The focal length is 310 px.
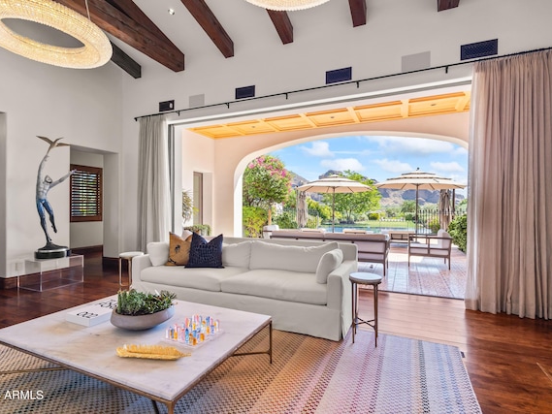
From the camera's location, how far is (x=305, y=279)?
3.20m

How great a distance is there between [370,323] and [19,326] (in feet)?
9.62

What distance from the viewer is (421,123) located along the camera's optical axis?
698 centimetres

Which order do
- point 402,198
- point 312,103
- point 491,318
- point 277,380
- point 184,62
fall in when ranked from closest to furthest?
point 277,380 < point 491,318 < point 312,103 < point 184,62 < point 402,198

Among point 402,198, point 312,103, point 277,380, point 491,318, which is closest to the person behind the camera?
point 277,380

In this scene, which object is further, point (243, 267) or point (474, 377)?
point (243, 267)

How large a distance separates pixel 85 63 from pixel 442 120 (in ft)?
22.0

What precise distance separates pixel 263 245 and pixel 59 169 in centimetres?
405

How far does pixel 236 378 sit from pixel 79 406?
97cm

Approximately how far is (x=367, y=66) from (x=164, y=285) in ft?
12.8

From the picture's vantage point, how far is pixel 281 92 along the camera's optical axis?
485 centimetres

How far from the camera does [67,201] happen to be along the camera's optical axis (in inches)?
222

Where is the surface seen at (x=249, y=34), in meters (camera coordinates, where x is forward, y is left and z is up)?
(4.99, 0.41, 2.75)

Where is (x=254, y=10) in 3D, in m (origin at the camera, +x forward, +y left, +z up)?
(4.63, 0.31, 2.91)

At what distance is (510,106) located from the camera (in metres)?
3.49

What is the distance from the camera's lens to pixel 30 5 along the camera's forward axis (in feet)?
7.51

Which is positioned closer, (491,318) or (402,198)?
(491,318)

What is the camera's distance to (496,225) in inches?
140

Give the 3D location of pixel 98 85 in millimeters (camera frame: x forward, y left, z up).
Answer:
(5974, 3332, 2280)

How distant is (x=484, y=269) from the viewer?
3.62 metres

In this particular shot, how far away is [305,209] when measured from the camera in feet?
35.3

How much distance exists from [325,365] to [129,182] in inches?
212

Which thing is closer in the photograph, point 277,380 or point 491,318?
point 277,380
